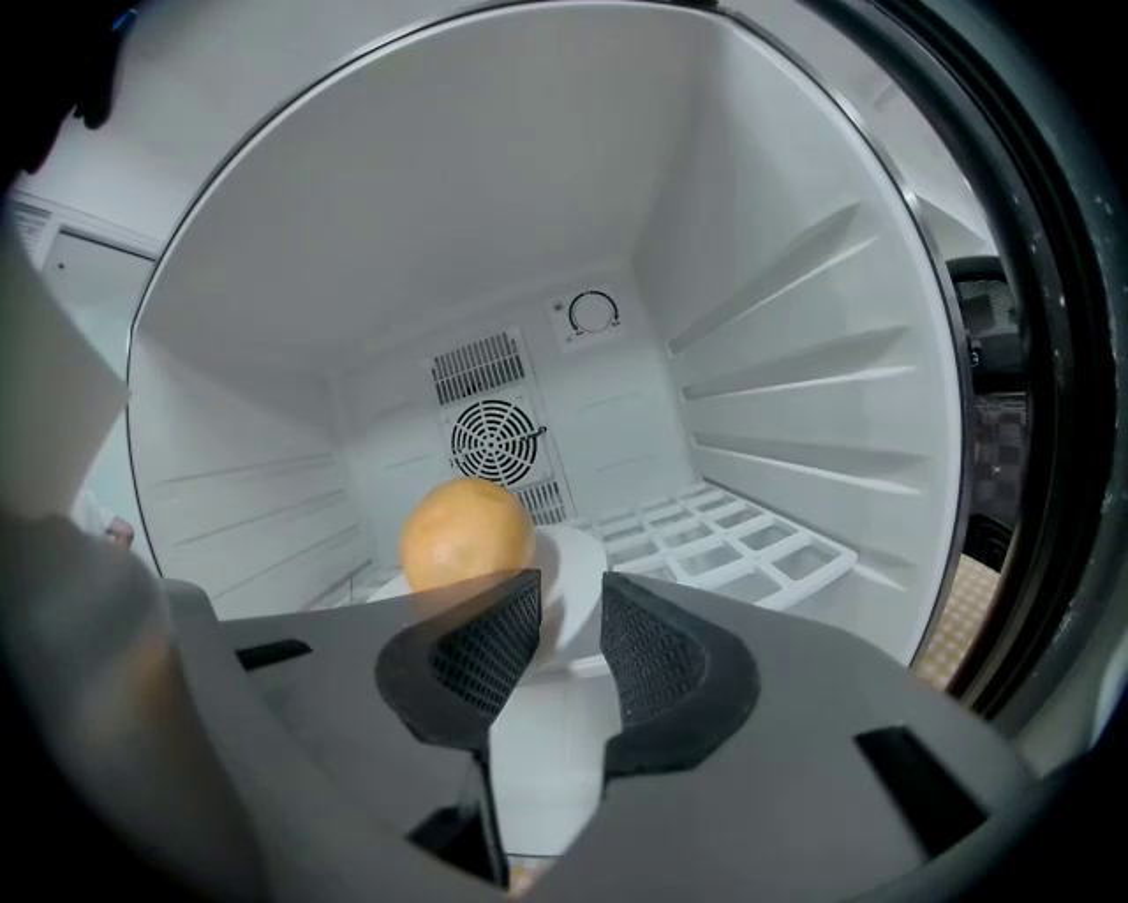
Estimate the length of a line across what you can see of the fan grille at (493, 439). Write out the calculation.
Physical size: about 8.5 cm
Opposite edges: (453, 428), (536, 452)
Size in pixels = sqrt((536 - 453)^2 + (452 - 428)^2) = 86 px
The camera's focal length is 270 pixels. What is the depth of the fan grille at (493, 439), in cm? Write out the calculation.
Depth = focal length * physical size / size in pixels = 270 * 8.5 / 86 = 26.7 cm
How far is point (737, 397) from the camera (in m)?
0.147
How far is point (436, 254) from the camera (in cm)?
14.6
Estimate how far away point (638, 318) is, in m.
0.232
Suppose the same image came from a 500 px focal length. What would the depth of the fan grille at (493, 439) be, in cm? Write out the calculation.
Depth = focal length * physical size / size in pixels = 500 * 8.5 / 86 = 49.4 cm
